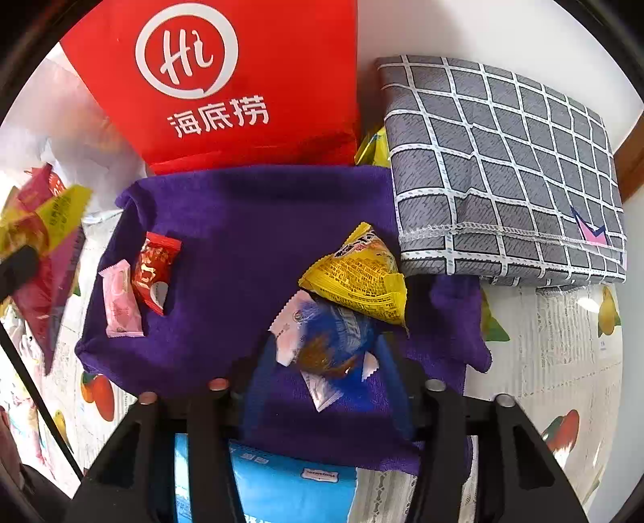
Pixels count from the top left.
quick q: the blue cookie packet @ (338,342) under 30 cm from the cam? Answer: yes
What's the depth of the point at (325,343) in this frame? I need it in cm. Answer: about 14.9 cm
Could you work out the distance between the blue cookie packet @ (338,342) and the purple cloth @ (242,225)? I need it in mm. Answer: about 134 mm
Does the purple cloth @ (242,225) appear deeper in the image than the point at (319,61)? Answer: yes
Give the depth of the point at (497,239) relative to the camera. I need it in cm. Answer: about 13.9 cm
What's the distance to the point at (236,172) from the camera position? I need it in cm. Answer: about 19.8 cm
